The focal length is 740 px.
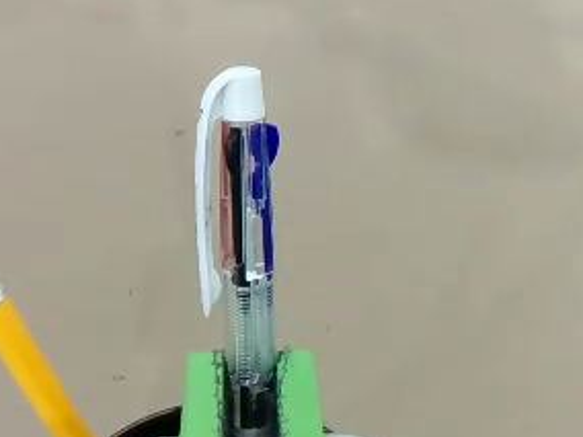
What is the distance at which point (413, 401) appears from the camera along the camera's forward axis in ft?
0.91

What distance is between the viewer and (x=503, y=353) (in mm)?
294

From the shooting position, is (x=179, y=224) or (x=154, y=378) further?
(x=179, y=224)

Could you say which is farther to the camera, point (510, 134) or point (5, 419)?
point (510, 134)

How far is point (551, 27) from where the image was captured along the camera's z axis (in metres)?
0.43

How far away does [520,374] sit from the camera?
0.29 metres

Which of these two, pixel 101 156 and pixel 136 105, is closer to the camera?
pixel 101 156

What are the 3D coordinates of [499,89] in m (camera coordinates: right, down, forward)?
(0.113, -0.069, 0.388)

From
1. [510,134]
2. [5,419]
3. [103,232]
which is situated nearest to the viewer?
[5,419]

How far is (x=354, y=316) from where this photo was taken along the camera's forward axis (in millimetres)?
295

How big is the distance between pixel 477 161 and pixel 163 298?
16.7 centimetres

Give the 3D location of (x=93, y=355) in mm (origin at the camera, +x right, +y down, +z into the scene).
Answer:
(-73, 52, 268)

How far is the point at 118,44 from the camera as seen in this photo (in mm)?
370

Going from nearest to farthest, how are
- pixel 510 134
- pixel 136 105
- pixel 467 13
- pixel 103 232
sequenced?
pixel 103 232
pixel 136 105
pixel 510 134
pixel 467 13

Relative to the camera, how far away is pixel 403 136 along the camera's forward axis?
0.36 m

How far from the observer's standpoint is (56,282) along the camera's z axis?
0.28 metres

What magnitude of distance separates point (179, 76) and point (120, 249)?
106mm

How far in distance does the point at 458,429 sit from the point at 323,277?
0.270 feet

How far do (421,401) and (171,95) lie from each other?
18.5 centimetres

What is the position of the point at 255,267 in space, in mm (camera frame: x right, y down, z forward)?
(-6, 8, 128)

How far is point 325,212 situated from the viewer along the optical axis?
0.32 m

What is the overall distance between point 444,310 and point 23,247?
175 millimetres

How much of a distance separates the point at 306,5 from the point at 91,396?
0.25 m
